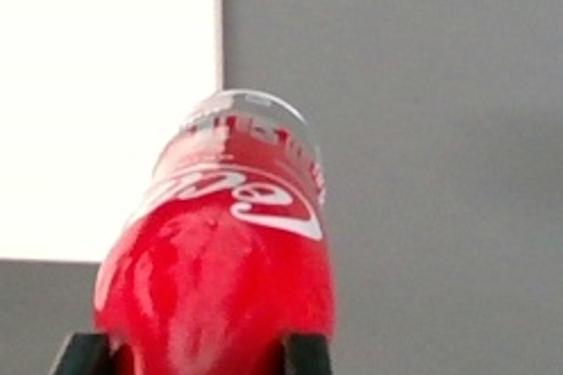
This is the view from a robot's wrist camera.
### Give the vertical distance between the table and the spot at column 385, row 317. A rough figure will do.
0 inches

